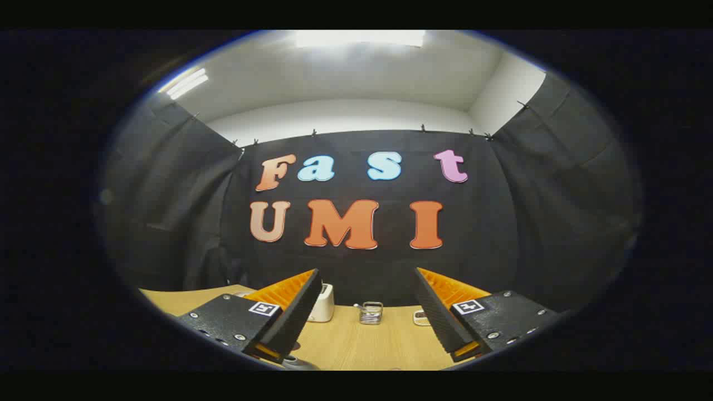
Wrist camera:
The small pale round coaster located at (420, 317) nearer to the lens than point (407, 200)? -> yep
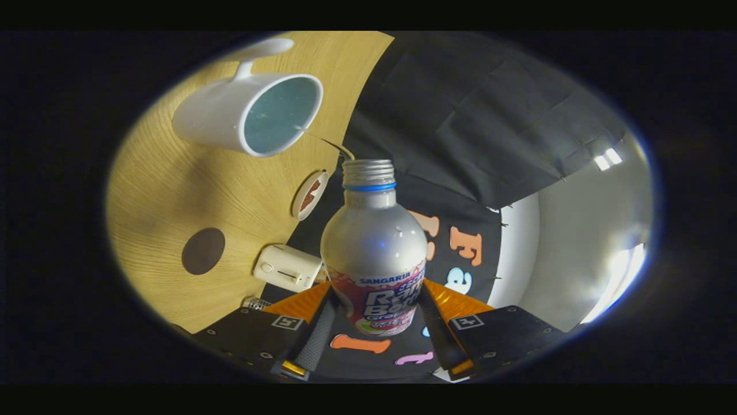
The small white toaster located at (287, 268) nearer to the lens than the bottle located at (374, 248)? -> nope
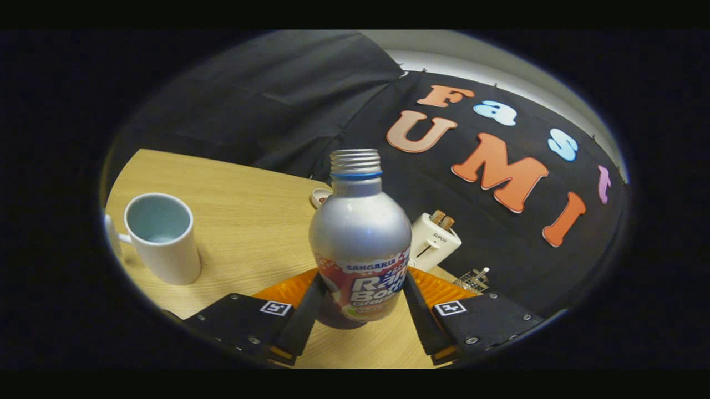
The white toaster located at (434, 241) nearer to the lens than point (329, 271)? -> nope
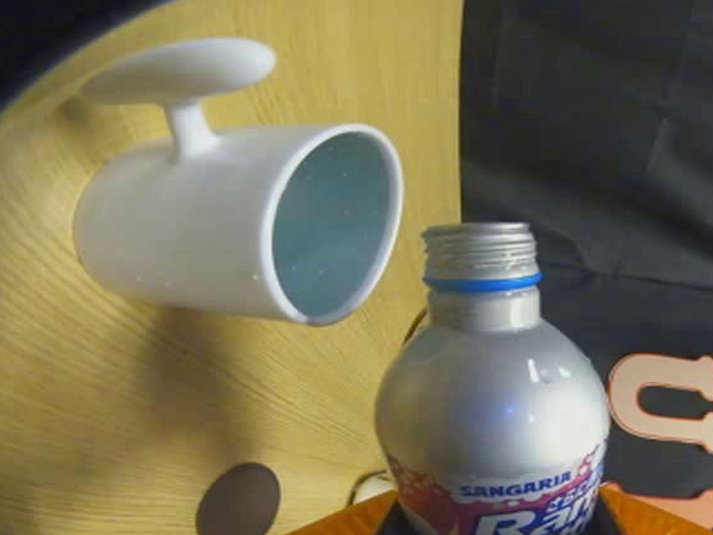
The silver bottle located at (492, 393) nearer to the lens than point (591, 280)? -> yep
